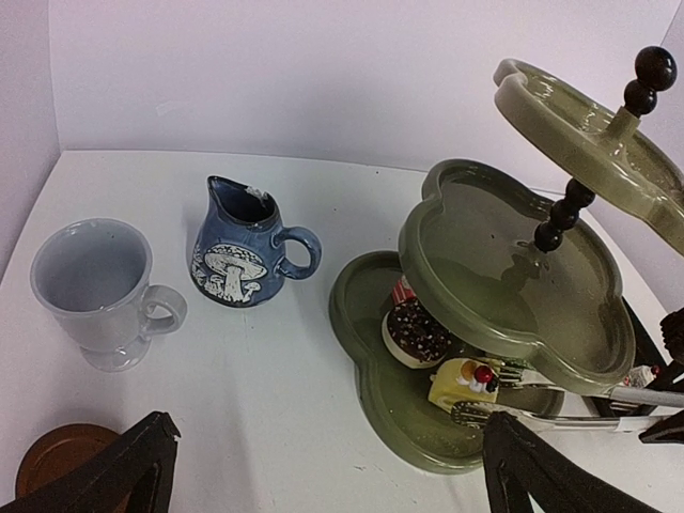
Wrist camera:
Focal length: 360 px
Operator: whats closer to the camera the chocolate cake at pixel (415, 333) or the brown coaster at pixel (64, 461)
Robot: brown coaster
Operator: Camera-wise, the point at (587, 29) or the blue pot at pixel (241, 257), which is closer?
Robot: blue pot at pixel (241, 257)
Operator: Depth difference? the point at (342, 252) vs. the yellow cake at pixel (460, 385). [millimeters]
Robot: 142
